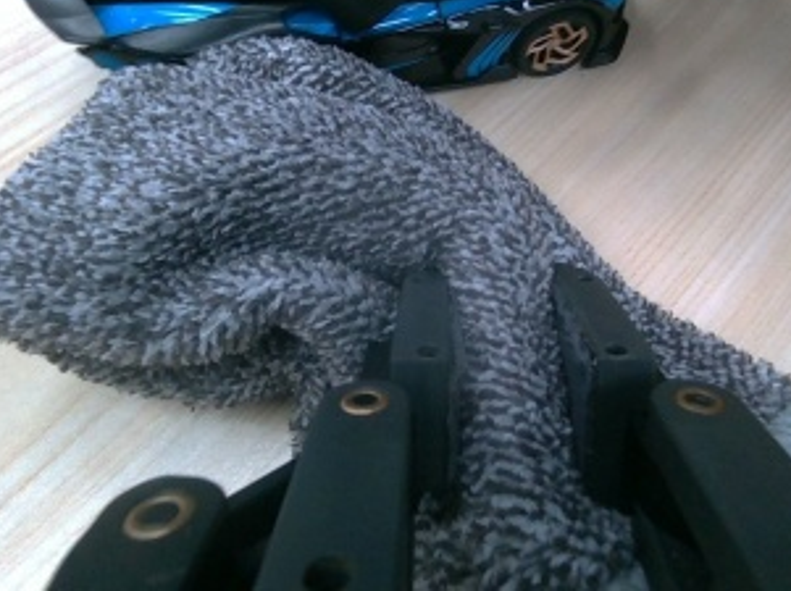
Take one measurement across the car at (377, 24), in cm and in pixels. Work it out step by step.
Real span ≈ 13.8 cm
Endpoints: (45, 24), (626, 24)
Span in the image = 626 - 45 = 581 px
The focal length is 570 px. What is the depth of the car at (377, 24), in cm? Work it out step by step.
Distance = focal length · real span / span in the image = 570 · 13.8 / 581 = 13.5 cm
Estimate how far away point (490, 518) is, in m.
0.072
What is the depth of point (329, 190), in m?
0.086
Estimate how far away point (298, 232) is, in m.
0.086
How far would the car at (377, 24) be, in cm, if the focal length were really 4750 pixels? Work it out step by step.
Distance = focal length · real span / span in the image = 4750 · 13.8 / 581 = 112.8 cm
